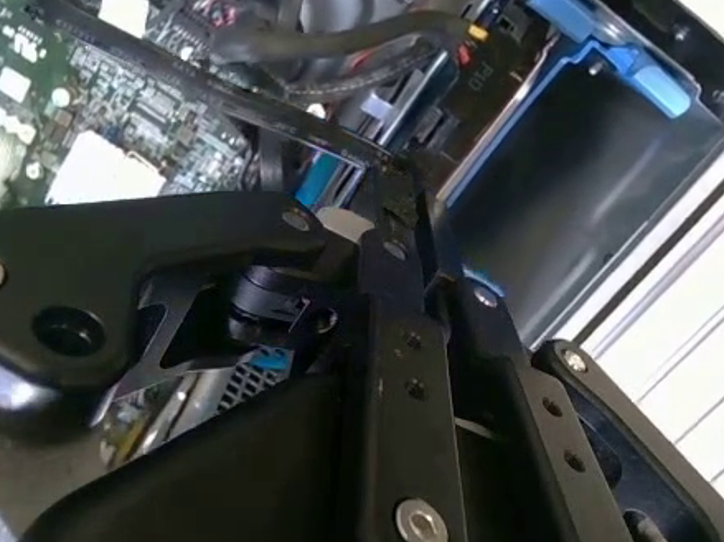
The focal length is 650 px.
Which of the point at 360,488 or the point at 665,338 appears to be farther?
the point at 665,338

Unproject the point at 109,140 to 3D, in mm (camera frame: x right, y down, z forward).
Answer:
(-120, -62, 311)

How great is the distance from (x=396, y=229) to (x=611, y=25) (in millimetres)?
84

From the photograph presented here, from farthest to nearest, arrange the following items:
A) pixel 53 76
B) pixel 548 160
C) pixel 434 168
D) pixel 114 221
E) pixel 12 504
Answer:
pixel 53 76
pixel 548 160
pixel 434 168
pixel 114 221
pixel 12 504

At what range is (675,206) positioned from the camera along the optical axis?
0.529 ft

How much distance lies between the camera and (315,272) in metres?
0.11

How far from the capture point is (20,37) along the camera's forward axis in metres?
0.29

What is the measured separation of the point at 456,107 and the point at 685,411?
305mm

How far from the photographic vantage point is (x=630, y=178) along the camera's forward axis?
198 millimetres

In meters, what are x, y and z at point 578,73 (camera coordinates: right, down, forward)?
(0.083, -0.076, 0.244)

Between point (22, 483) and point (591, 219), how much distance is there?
7.04 inches

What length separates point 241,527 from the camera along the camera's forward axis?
0.07 meters

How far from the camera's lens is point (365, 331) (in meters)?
0.09

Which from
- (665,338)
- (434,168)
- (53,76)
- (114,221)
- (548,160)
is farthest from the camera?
(665,338)

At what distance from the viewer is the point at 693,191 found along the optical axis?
15.9 cm

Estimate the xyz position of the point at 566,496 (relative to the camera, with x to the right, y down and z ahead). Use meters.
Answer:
(0.024, 0.026, 0.076)

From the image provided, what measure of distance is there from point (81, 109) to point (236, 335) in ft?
0.81

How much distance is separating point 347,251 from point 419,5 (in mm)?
127

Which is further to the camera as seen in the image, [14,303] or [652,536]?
[652,536]

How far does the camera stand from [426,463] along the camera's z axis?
0.07 m

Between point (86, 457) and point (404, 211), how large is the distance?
0.09 m

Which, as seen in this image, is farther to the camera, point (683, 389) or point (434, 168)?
point (683, 389)

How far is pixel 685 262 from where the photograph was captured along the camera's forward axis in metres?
0.35
